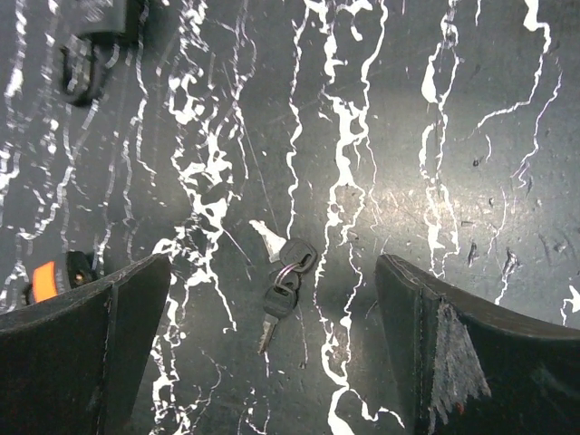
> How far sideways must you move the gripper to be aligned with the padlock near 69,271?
left by 161 mm
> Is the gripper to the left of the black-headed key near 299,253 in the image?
yes
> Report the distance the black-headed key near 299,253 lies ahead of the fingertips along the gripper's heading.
55 mm
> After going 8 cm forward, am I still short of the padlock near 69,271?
no
